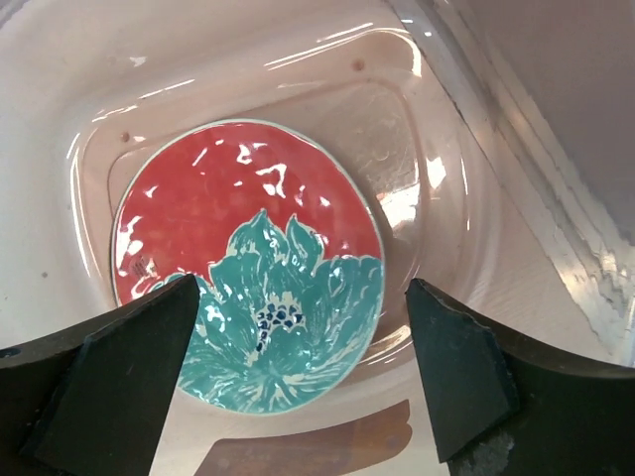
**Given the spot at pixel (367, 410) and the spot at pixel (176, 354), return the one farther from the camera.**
the spot at pixel (367, 410)

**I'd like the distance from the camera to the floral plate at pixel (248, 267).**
Estimated at 29.2 cm.

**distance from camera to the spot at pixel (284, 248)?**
That's 28.3 cm.

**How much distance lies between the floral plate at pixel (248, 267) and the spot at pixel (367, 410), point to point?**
Best guess: 14.7 cm.

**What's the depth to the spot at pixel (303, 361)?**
The camera is 28.3 cm from the spot at pixel (303, 361).

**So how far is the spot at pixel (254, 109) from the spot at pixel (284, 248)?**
That's roughly 11.6 cm.

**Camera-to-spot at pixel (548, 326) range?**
27.2 cm.

